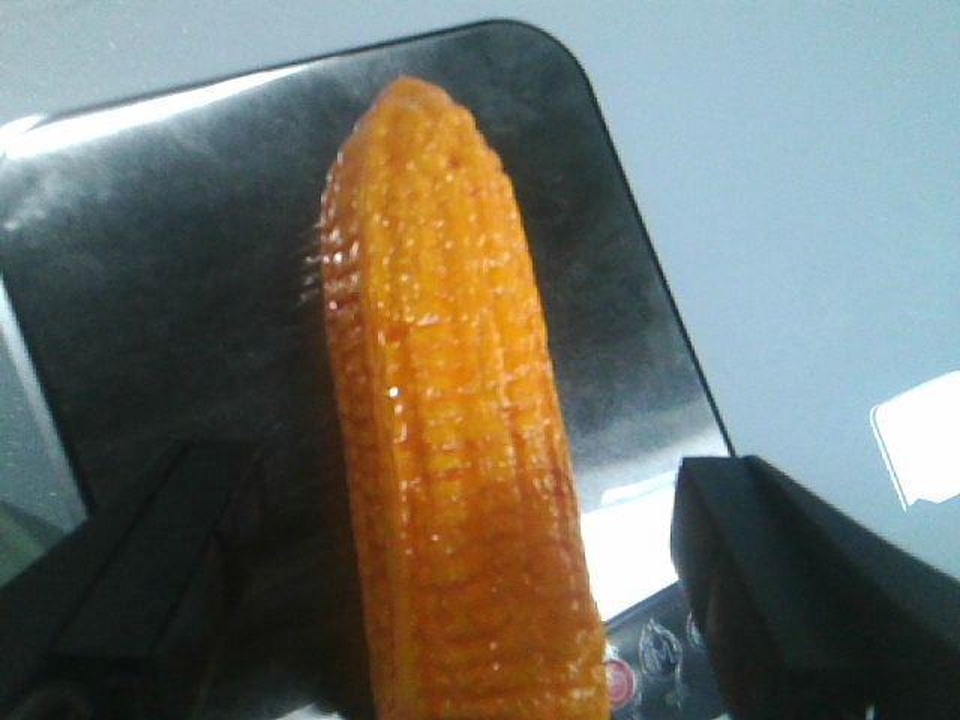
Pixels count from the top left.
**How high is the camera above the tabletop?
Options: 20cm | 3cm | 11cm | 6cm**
20cm

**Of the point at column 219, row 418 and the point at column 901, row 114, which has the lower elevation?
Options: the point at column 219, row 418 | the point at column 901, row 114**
the point at column 901, row 114

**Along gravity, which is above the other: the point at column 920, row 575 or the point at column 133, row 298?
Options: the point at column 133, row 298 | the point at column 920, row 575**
the point at column 920, row 575

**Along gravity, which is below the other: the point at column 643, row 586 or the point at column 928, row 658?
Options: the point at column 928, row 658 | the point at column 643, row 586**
the point at column 643, row 586

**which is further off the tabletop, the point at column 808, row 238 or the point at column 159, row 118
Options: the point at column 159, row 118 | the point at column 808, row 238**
the point at column 159, row 118

